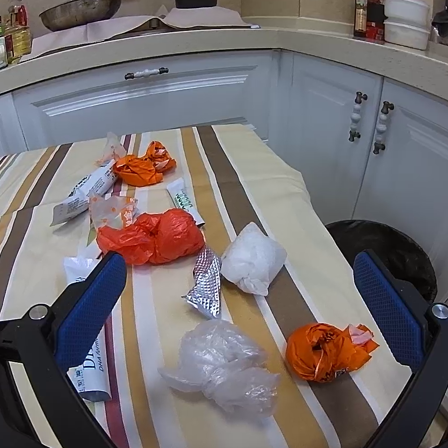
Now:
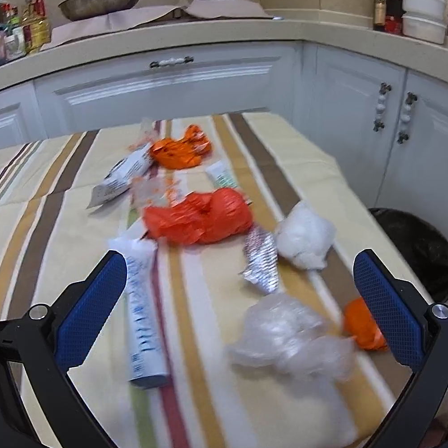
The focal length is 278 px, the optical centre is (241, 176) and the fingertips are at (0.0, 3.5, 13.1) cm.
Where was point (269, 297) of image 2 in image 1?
[207, 324]
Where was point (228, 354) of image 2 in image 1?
[164, 377]
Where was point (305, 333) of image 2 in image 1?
[236, 363]
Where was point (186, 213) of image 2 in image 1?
[135, 235]
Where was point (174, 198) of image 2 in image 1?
[129, 218]
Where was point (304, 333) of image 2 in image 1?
[235, 363]
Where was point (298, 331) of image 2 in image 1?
[231, 360]
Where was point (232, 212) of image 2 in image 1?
[179, 235]
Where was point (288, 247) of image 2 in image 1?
[231, 272]
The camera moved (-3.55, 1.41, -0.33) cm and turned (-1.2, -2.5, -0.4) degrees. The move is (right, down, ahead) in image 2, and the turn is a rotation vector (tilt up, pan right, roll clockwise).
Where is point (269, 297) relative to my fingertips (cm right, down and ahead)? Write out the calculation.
Match in image 1: (207, 324)
Lens distortion: too large to triangulate
Depth: about 17.0 cm
Right of the camera: about 1.9 cm
Down from the camera: about 8.0 cm
From the fingertips = (right, down, depth) - fingertips = (1.9, 8.0, 17.0) - (0.0, 3.5, 13.1) = (1.9, 4.5, 3.9) cm
Between the fingers? no
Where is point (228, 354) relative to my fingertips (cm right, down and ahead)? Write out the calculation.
Match in image 1: (164, 377)
Lens distortion: too large to triangulate
Depth: about 16.0 cm
Right of the camera: about -0.8 cm
Down from the camera: about 12.1 cm
From the fingertips = (right, down, depth) - fingertips = (-0.8, 12.1, 16.0) - (0.0, 3.5, 13.1) = (-0.8, 8.6, 2.9) cm
Between the fingers? no
